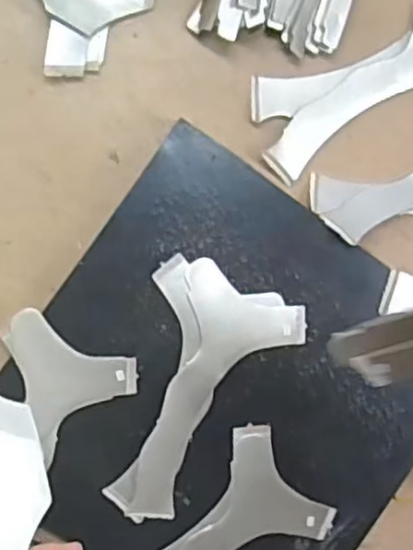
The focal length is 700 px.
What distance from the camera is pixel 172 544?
50.7cm

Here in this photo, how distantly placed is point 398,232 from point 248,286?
0.13m

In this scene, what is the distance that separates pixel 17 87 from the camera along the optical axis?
505 millimetres

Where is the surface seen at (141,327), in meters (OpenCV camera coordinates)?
(-0.047, 0.039, 0.501)

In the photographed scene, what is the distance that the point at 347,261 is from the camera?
0.52m

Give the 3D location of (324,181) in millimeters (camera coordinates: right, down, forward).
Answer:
(90, -71, 538)

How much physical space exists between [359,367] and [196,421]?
17.4cm

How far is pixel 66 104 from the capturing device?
0.51 meters

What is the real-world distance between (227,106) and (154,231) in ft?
0.36

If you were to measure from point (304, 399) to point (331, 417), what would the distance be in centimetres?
2.6

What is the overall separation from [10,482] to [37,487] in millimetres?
14

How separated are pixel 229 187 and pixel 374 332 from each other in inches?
7.53

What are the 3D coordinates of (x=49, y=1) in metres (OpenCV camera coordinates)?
(-0.110, -0.189, 0.492)

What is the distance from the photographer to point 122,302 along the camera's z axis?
0.50m

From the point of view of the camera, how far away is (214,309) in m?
0.50

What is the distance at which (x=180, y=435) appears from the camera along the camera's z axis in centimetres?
50.6

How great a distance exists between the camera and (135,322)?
1.641 ft

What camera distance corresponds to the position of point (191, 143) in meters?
0.50
